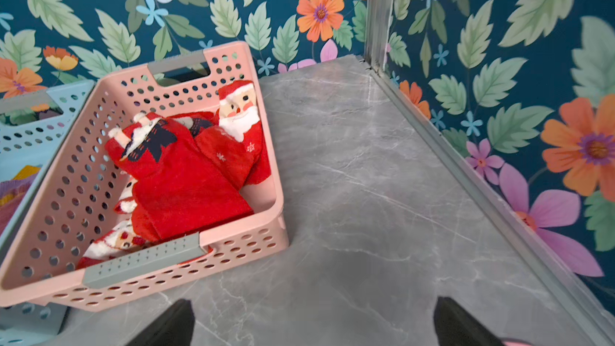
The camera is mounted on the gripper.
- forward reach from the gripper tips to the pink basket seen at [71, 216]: 13 cm
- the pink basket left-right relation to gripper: Left
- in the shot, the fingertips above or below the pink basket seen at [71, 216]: Below
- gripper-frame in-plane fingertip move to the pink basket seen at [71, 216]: Left: 23 cm, down: 6 cm
